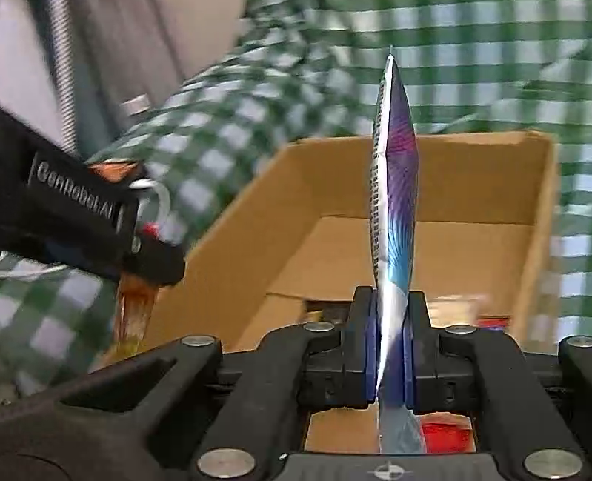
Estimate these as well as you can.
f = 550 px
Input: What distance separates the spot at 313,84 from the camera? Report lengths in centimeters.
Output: It's about 78.0 cm away.
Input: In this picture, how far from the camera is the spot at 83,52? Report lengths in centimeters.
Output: The camera is 95.9 cm from the spot at 83,52.
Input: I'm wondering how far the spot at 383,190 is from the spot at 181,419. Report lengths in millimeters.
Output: Approximately 69 mm.
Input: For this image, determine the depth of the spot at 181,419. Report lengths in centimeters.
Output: Roughly 7.7 cm.
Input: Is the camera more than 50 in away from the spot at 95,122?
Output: No
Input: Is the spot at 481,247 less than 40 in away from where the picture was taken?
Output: Yes
